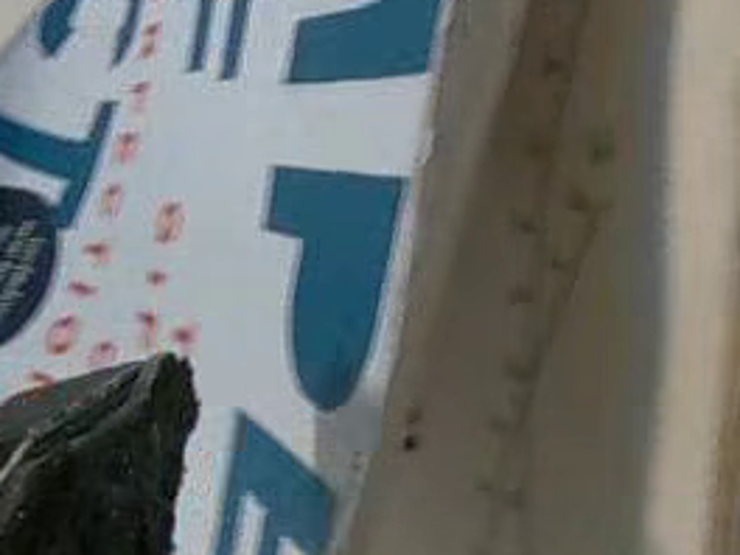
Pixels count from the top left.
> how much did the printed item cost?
can't tell from the photo
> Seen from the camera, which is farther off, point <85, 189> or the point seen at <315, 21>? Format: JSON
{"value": "point <85, 189>"}
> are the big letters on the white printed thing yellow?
no, they're blue
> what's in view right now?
A white printed item with blue and red lettering, a dark rough-edged object at the lower left, and a blurry beige-brown surface.
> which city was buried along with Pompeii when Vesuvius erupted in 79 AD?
Herculaneum
